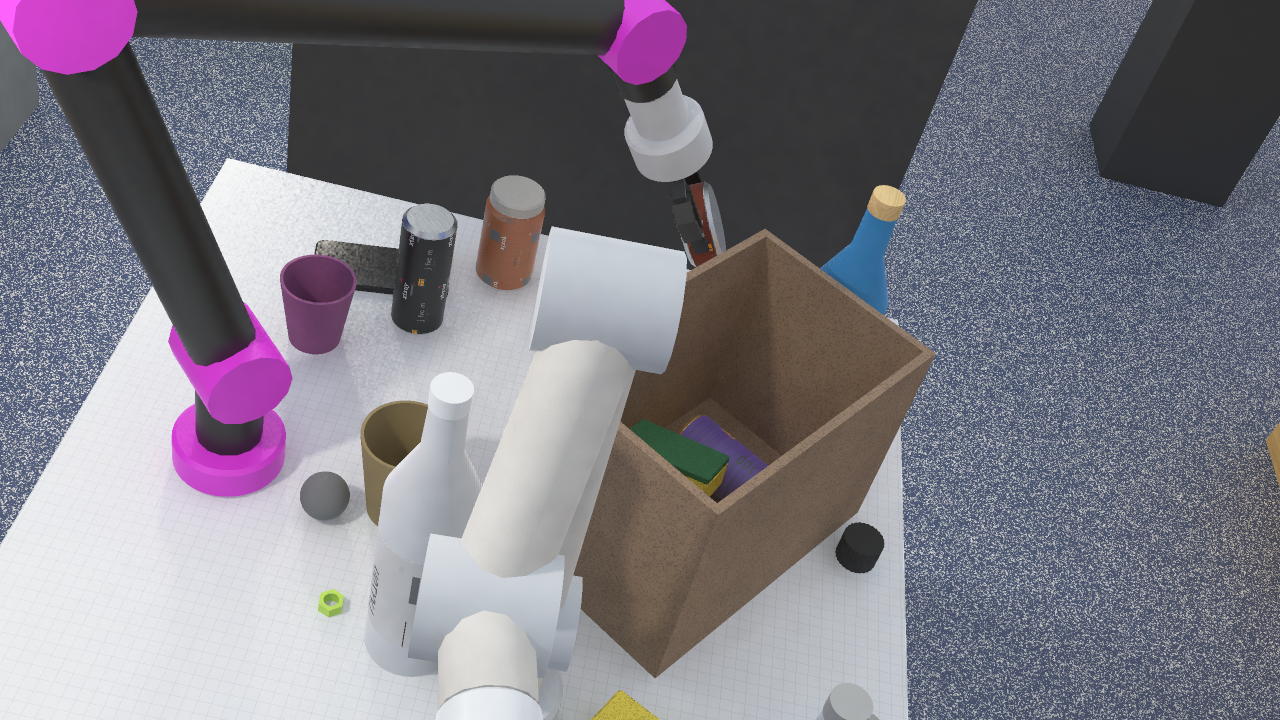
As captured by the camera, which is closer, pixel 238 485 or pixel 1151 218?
pixel 238 485

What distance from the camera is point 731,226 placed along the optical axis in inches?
74.84

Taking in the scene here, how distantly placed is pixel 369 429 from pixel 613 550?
23.9 cm

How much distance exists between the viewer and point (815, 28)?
66.48 inches

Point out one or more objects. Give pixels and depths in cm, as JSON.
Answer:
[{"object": "ball", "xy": [324, 495], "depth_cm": 121.5}, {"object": "jar", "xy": [510, 232], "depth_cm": 144.6}]

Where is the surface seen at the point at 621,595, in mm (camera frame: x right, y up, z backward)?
(-15, -197, -1181)

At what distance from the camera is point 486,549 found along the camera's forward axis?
2.598 feet

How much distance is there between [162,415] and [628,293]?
0.671 m

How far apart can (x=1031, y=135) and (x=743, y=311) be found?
2.223 m

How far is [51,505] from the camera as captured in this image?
1.195 meters

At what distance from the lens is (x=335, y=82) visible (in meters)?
1.821

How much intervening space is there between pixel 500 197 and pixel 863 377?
1.363ft

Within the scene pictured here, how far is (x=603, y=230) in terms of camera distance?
1.931 meters

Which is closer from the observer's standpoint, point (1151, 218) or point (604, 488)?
point (604, 488)

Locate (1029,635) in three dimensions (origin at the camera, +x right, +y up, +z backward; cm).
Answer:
(62.3, -44.1, -225.8)

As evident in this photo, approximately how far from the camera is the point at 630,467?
109.8 cm

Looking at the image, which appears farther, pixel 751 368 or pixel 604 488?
pixel 751 368

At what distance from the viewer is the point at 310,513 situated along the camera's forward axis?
1.223 meters
